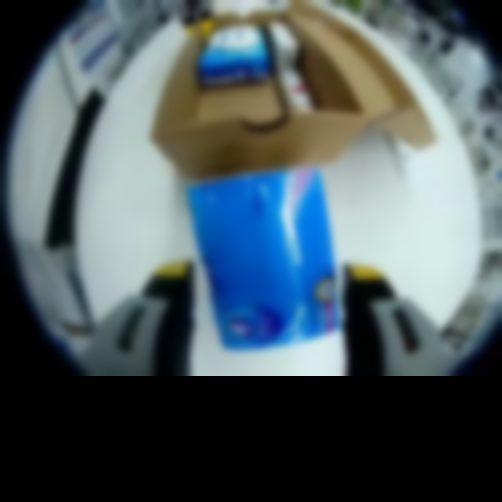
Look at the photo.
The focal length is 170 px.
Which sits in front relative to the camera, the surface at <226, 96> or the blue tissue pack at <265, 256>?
blue tissue pack at <265, 256>
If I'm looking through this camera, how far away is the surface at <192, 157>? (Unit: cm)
12.2
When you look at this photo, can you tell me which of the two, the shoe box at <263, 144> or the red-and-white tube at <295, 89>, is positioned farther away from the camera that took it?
red-and-white tube
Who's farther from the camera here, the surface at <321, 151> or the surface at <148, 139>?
surface at <148, 139>
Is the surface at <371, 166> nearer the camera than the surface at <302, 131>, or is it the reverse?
surface at <302, 131>
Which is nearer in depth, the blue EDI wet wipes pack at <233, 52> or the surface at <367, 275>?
surface at <367, 275>
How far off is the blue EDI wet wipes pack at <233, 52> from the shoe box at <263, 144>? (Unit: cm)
16.1
